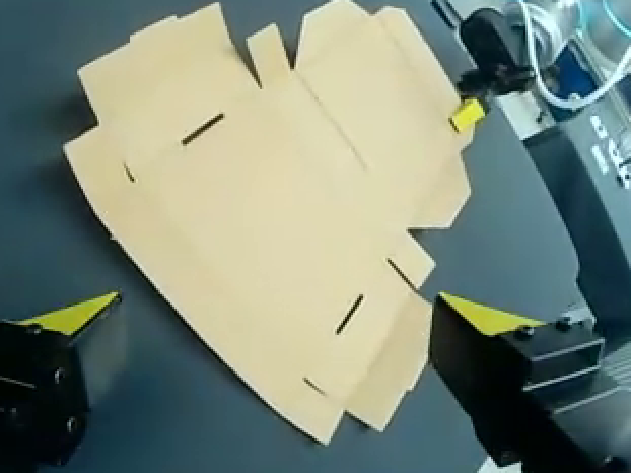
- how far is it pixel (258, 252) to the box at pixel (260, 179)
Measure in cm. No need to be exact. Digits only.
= 6
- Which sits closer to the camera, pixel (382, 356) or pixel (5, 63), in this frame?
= pixel (5, 63)
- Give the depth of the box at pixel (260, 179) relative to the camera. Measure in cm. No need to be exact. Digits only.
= 35
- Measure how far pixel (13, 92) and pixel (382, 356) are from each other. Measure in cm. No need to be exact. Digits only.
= 38
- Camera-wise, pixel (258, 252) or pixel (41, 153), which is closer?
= pixel (41, 153)
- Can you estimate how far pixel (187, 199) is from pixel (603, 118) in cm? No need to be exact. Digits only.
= 213
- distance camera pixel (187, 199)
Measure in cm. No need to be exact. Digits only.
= 31
